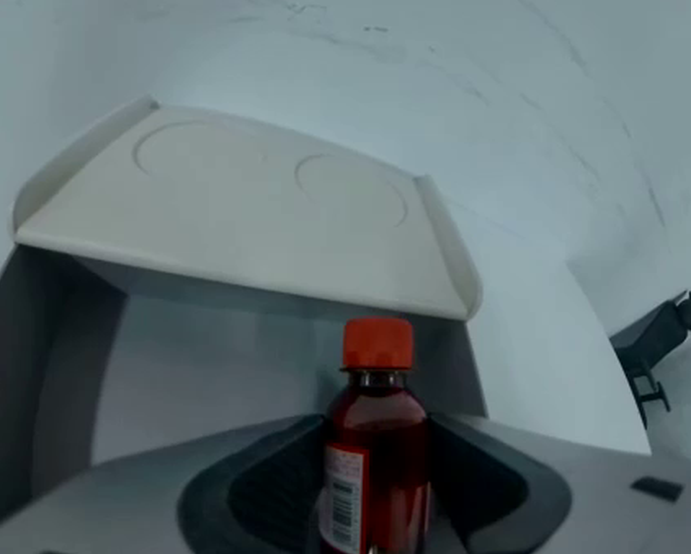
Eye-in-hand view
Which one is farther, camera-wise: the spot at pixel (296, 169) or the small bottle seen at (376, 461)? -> The spot at pixel (296, 169)
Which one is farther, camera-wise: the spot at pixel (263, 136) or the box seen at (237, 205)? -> The spot at pixel (263, 136)
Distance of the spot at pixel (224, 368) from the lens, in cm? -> 12.1 cm
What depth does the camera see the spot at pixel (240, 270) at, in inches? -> 3.5 in
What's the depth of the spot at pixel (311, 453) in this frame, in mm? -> 89 mm
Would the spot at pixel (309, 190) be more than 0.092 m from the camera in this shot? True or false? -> True
